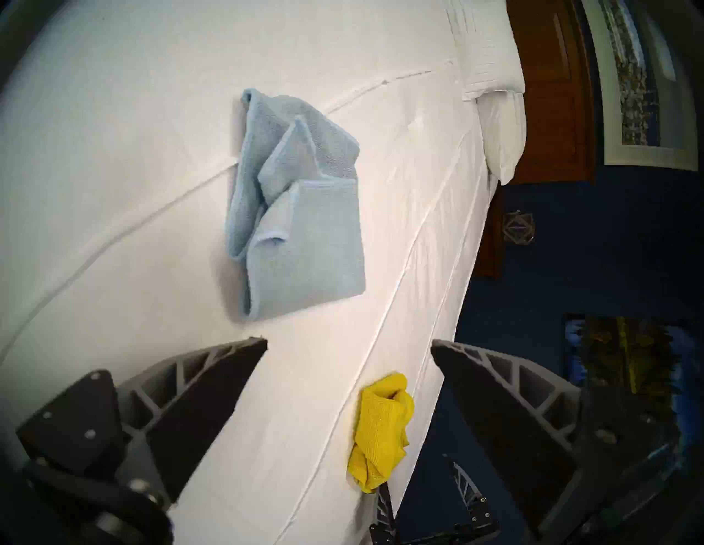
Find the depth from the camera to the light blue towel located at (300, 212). 7.8 inches
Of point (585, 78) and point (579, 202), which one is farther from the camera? Point (579, 202)
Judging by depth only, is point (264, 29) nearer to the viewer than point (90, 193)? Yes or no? No
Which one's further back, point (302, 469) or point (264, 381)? Point (302, 469)
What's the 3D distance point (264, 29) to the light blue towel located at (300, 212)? 5.6 inches
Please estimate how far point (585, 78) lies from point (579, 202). 29.8 inches
